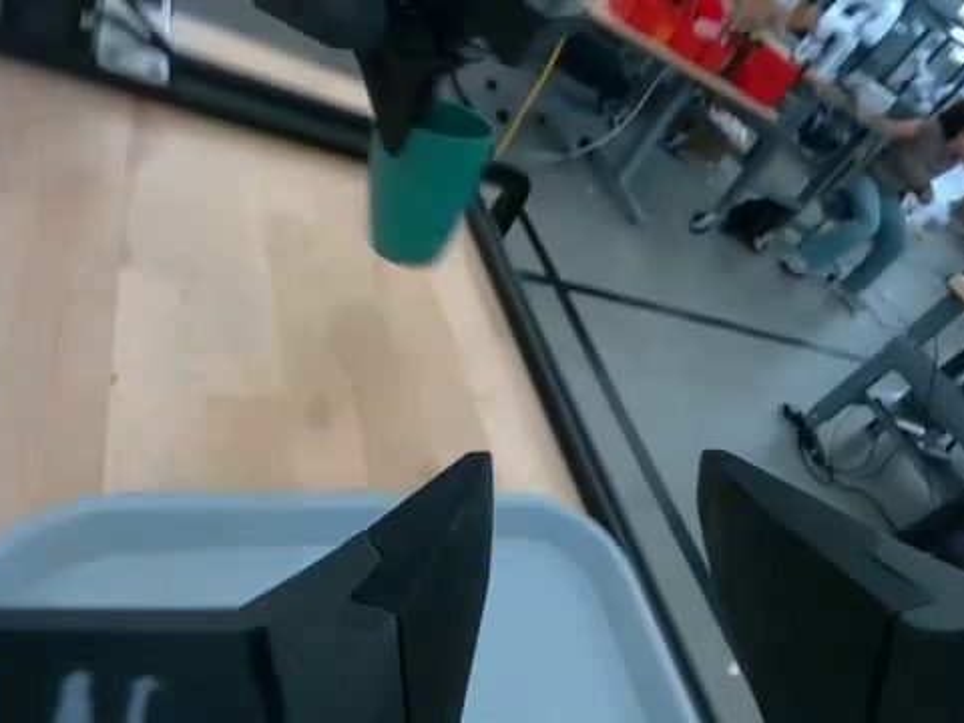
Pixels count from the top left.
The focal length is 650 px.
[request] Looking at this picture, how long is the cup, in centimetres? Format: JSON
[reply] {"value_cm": 11.2}
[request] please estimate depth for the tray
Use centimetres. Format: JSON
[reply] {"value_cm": 30.3}
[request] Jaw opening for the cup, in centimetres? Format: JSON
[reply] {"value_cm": 6.8}
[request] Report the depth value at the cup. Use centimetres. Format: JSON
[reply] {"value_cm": 40.8}
